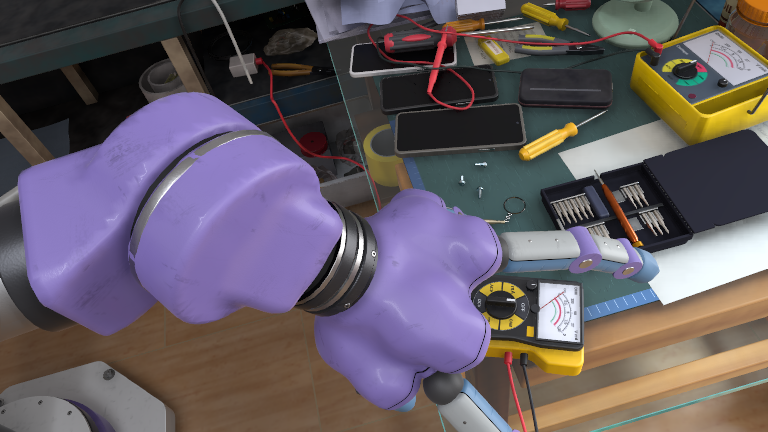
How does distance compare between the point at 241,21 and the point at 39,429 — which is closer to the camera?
the point at 39,429

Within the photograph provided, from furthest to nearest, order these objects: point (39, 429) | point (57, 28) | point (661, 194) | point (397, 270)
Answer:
point (39, 429), point (57, 28), point (661, 194), point (397, 270)

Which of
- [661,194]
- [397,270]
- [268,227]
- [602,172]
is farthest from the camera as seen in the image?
[602,172]

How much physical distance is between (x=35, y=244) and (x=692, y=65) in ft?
2.238

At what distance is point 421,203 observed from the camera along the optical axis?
0.336 metres

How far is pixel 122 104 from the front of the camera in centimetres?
149.5

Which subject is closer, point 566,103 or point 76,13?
point 566,103

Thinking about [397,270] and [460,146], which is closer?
[397,270]

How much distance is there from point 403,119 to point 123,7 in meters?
0.628

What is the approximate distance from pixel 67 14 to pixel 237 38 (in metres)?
0.382

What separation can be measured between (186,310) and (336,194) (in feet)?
3.964

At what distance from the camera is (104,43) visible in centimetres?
101.5

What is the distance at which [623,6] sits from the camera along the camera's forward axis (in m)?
0.806

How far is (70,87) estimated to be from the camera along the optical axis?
59.41 inches

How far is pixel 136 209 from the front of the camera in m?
0.232

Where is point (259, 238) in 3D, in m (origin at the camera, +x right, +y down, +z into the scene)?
(-0.054, 0.010, 0.252)

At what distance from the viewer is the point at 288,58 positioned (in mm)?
1285

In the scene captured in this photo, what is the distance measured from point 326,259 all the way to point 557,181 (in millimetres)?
450

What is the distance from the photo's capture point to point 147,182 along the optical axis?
9.03 inches

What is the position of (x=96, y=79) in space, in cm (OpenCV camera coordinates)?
(-74.3, -35.3, 150.9)

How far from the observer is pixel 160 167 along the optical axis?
0.756ft

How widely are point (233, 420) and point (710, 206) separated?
3.239 ft

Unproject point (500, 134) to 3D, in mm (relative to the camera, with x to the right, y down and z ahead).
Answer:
(141, -99, 709)
